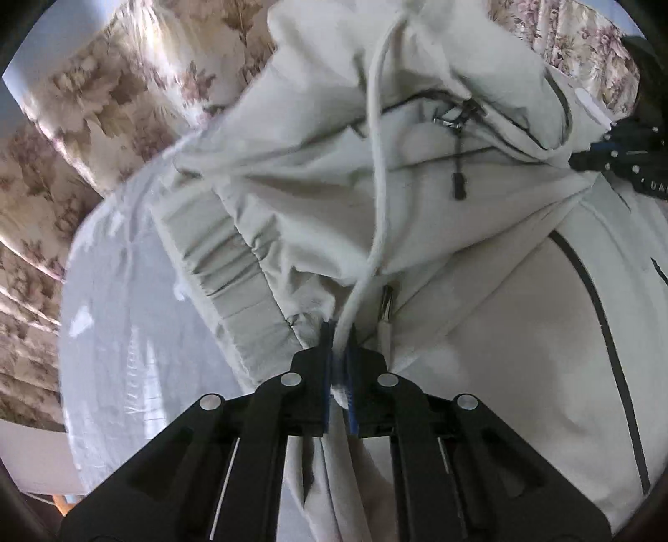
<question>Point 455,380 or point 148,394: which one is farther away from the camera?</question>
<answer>Point 148,394</answer>
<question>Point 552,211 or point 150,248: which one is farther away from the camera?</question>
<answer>Point 150,248</answer>
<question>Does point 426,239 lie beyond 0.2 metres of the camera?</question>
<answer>No</answer>
